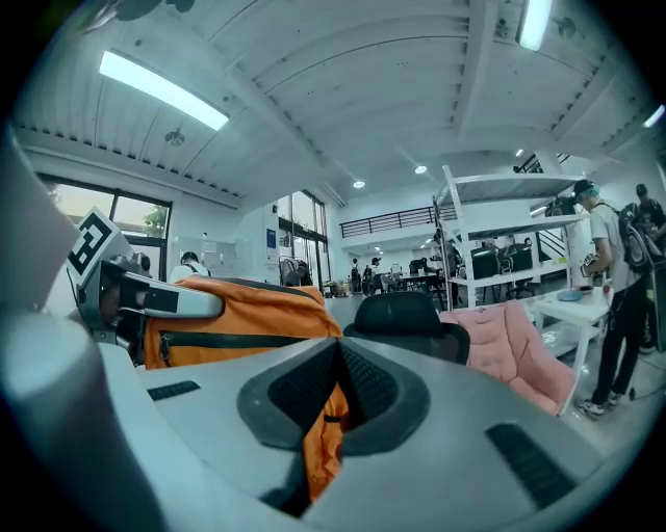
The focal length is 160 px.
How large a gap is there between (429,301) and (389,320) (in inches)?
6.70

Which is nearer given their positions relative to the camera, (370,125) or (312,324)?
(312,324)

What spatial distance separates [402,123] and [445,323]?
82.57 inches

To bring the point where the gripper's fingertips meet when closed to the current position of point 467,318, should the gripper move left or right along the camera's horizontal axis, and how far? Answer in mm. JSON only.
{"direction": "right", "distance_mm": 882}

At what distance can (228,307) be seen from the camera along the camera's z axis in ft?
0.497

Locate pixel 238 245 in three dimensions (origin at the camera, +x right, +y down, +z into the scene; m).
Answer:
(-1.650, -0.239, 2.358)

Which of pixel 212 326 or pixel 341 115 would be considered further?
pixel 341 115

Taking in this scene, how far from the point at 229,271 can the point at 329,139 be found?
232.0 cm

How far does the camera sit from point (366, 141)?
5.756 feet

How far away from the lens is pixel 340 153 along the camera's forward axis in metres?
1.931

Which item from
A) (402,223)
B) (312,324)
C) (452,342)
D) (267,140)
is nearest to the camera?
(312,324)

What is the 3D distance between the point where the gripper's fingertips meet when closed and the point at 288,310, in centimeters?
11.0

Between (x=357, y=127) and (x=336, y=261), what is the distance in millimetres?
4750

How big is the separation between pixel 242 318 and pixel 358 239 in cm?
583.5

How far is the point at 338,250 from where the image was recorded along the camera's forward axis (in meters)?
6.004

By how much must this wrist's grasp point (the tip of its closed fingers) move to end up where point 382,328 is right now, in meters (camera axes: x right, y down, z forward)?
(0.185, 0.226, 0.491)

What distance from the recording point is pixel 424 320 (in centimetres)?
50.0

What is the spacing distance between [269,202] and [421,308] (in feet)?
9.337

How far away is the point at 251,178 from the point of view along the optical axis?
2.187 metres

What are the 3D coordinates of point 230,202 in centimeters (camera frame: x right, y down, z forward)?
(-199.5, -107.5, 249.2)

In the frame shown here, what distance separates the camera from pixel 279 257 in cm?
373.1

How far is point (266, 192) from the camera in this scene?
249.8cm

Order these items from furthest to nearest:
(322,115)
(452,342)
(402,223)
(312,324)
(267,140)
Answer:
(402,223), (267,140), (322,115), (452,342), (312,324)

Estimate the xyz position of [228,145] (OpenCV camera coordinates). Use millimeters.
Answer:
(-1339, -1393, 1439)

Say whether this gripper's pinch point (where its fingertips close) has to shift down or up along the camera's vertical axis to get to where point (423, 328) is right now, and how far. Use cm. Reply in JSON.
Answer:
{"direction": "down", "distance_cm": 19.6}

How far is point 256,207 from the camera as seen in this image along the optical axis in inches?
107.37

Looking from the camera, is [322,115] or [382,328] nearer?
[382,328]
